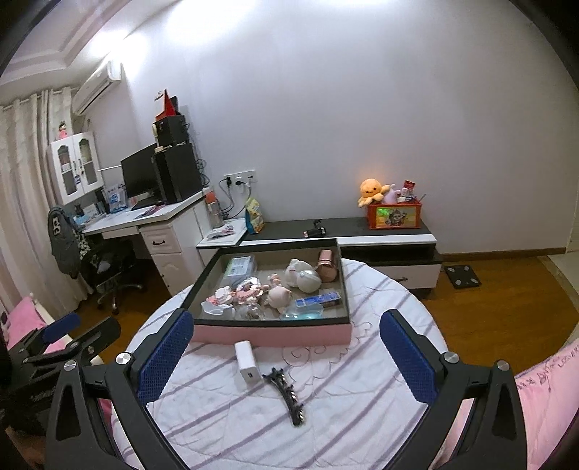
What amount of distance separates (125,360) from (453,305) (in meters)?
1.527

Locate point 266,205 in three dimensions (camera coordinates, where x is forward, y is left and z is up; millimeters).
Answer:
(1561, 131, 300)

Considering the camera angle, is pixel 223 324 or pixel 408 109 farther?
pixel 408 109

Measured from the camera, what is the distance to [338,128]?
1.208 metres

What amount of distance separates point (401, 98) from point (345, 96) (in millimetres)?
363

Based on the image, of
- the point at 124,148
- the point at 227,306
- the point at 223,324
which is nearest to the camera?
the point at 223,324

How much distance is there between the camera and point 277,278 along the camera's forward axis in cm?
41.7

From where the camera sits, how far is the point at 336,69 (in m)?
1.014

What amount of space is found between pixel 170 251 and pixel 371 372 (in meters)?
1.309

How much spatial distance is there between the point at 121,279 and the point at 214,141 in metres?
1.528

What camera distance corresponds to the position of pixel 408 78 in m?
0.925

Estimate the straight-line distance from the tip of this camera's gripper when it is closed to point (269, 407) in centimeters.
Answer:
19.4

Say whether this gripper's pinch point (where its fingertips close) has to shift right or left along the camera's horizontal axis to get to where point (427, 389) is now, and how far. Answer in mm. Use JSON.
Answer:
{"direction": "right", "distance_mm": 50}

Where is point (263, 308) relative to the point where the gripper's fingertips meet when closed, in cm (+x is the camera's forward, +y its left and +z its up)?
(26.7, 4.0, -7.4)

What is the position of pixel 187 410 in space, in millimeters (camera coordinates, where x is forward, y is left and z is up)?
(224, 134, -223)

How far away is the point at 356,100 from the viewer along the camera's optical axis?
109.4cm

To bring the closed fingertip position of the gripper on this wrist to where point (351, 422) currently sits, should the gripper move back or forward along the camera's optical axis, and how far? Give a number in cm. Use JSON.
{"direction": "forward", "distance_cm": 6.2}

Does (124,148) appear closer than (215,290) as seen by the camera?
No

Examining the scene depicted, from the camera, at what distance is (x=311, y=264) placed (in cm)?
49.4

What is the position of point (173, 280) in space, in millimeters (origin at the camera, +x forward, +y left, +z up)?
(1387, 761, -220)

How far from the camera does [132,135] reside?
57.86 inches

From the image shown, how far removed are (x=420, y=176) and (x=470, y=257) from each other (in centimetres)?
83.8

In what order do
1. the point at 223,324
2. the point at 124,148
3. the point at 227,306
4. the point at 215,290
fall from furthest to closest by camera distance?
the point at 124,148 → the point at 215,290 → the point at 227,306 → the point at 223,324

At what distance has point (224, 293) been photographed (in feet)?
1.315

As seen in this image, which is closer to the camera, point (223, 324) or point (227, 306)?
point (223, 324)

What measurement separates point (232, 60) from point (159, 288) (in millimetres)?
1936

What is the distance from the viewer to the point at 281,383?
256mm
